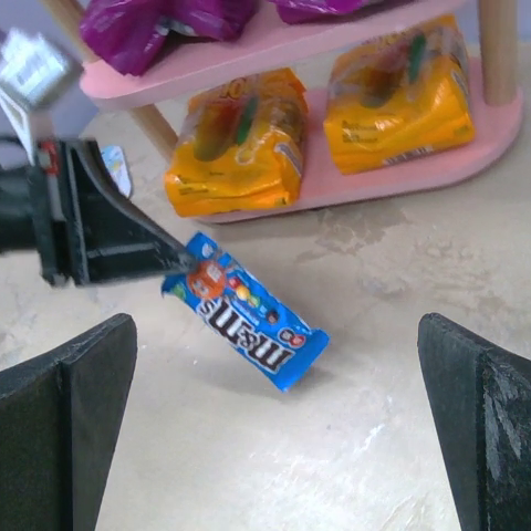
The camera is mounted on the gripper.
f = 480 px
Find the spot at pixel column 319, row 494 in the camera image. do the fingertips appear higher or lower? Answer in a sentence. In the camera image, the fingertips appear higher than the spot at pixel column 319, row 494.
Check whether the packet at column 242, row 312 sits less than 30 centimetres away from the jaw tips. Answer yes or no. yes
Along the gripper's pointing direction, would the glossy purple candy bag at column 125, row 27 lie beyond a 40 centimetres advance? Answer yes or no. no
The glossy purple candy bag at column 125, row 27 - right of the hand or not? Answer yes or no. no
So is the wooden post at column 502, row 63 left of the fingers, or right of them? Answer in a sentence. Compared with the jaws, the wooden post at column 502, row 63 is off to the right.
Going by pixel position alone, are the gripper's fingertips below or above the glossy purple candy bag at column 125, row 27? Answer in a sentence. In the image, the gripper's fingertips are below the glossy purple candy bag at column 125, row 27.
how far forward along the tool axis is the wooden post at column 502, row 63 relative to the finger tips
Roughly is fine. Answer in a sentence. Along the tool axis, the wooden post at column 502, row 63 sits beyond the tool tip by 33 centimetres.
